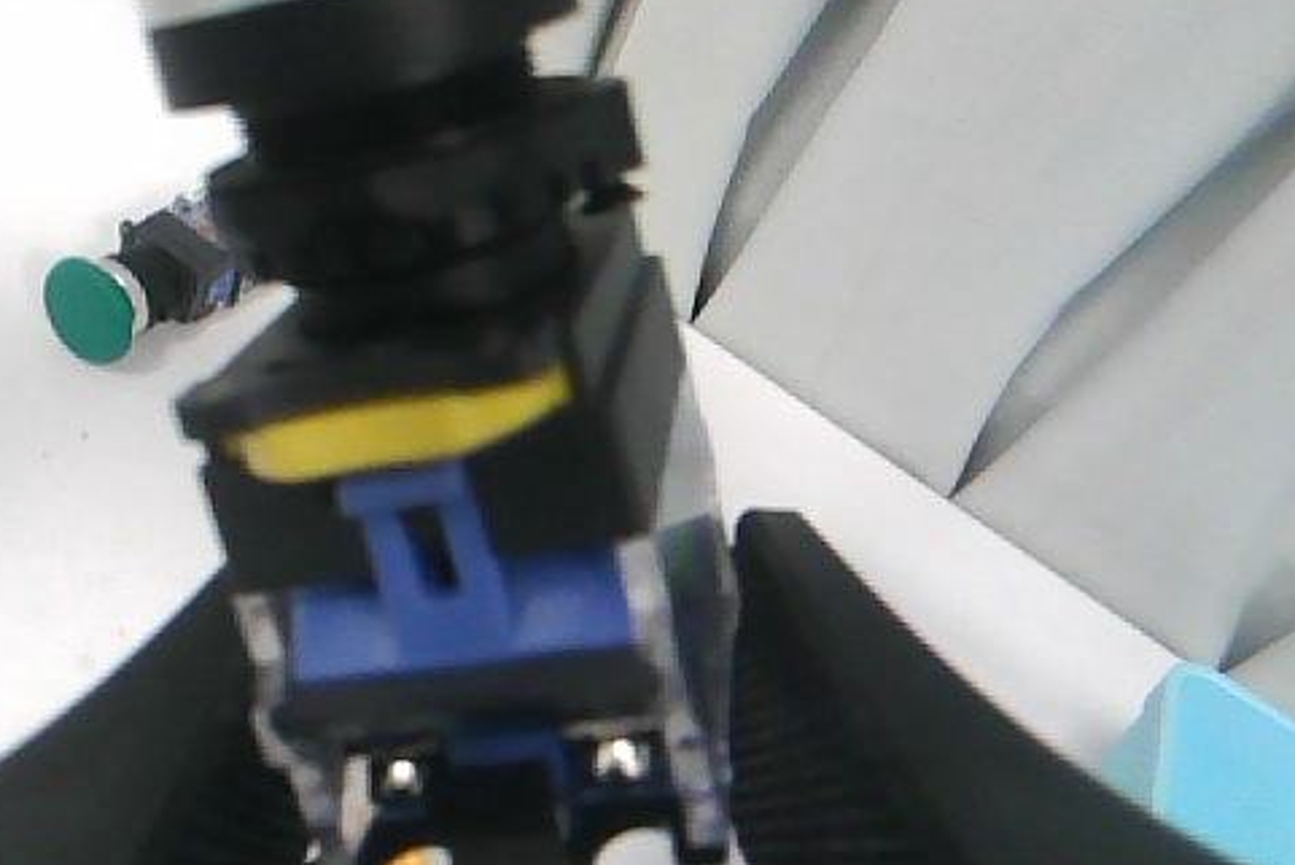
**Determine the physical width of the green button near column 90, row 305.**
3.6 cm

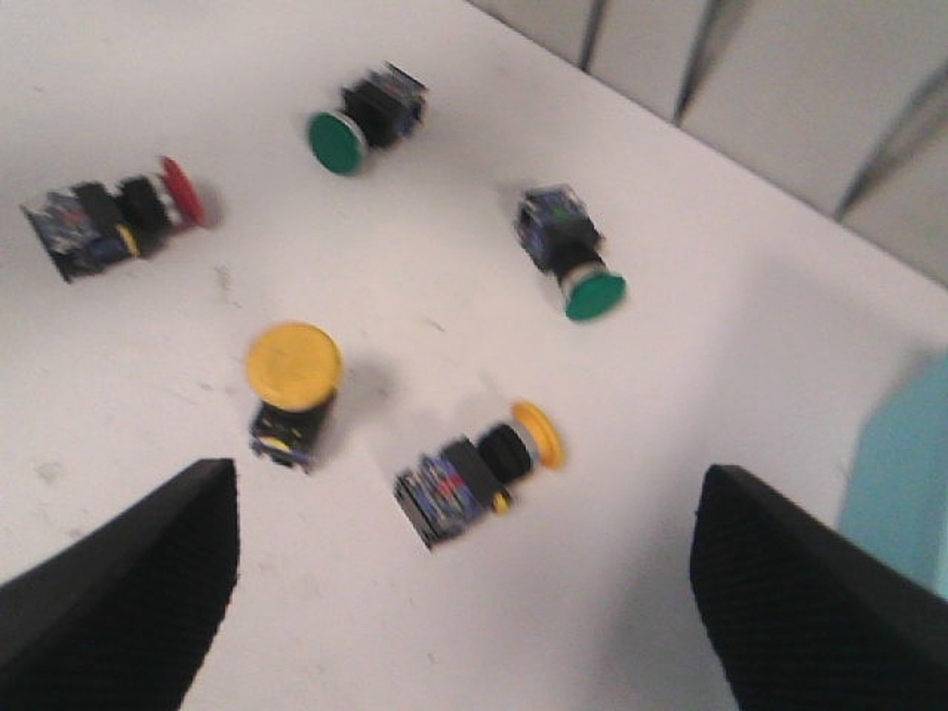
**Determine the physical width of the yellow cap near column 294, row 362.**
3.6 cm

